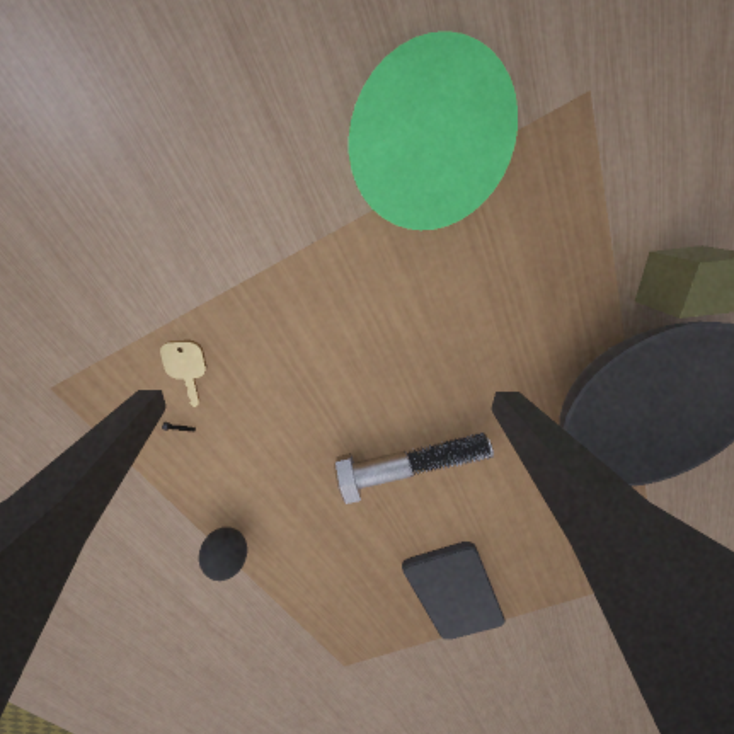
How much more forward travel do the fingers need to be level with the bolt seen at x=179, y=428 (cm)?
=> 10.3 cm
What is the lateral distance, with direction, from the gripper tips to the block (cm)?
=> right by 19.7 cm
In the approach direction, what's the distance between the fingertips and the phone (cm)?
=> 10.2 cm
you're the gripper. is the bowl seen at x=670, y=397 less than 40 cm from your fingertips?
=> yes
